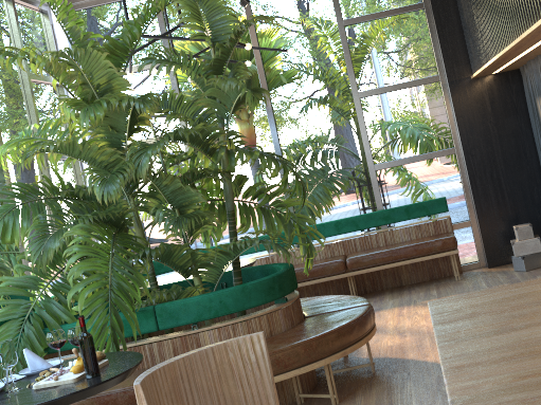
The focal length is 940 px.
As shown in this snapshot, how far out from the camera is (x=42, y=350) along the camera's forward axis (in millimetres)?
6160

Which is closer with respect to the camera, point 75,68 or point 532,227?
point 75,68

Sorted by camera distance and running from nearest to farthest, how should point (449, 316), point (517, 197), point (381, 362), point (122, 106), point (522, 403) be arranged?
point (522, 403) < point (449, 316) < point (122, 106) < point (381, 362) < point (517, 197)

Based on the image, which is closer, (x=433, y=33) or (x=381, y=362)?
(x=381, y=362)

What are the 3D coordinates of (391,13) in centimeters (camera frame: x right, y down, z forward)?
(131, -207, 1008)

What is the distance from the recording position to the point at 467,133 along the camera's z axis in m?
9.89

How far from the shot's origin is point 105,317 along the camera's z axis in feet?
19.4

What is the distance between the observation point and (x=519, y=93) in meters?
9.79

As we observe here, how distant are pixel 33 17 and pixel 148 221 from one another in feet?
8.25

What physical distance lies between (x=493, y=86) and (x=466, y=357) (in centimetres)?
814

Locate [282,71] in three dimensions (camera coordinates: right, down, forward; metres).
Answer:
(0.13, -1.45, 10.34)

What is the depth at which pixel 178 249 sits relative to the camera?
6619mm

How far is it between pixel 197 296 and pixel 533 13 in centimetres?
277

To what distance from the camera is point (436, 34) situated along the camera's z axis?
999 cm

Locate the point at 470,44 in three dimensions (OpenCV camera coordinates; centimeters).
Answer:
(205, -162, 943)

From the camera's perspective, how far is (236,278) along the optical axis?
6.99 metres

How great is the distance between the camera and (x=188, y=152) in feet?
22.3

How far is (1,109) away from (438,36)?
14.7 feet

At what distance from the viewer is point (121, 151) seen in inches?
267

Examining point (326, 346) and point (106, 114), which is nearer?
point (326, 346)

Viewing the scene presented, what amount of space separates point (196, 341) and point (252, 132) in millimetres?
4567

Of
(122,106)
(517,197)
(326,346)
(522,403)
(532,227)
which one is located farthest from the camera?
(517,197)

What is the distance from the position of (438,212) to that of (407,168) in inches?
23.7
